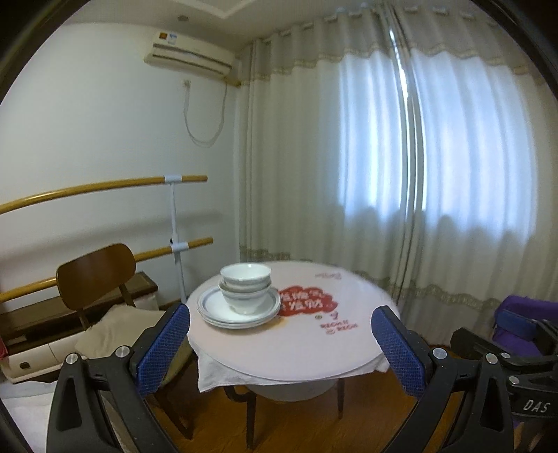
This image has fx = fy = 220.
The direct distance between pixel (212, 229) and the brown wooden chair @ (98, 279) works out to 51.4 in.
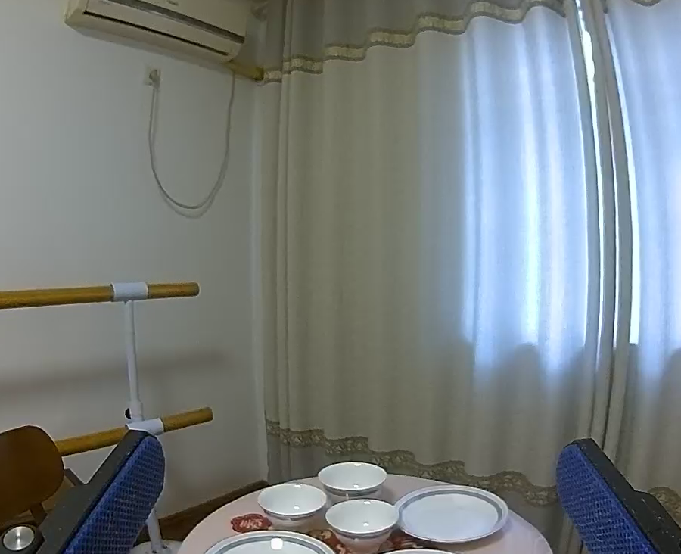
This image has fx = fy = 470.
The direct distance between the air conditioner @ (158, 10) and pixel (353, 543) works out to 76.9 in.
